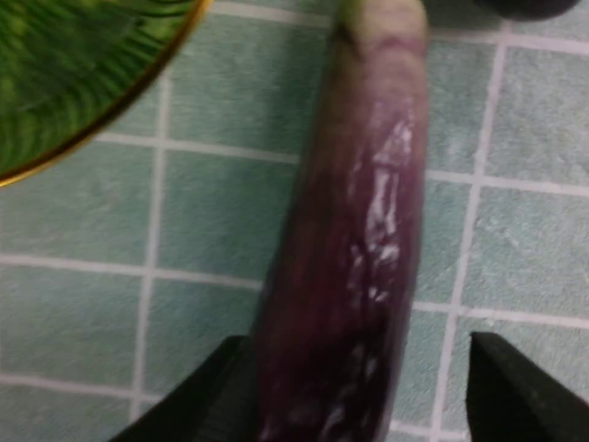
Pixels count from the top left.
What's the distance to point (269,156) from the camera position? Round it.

about 17 centimetres

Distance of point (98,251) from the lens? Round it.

about 18 centimetres

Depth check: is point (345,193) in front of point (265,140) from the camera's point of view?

yes

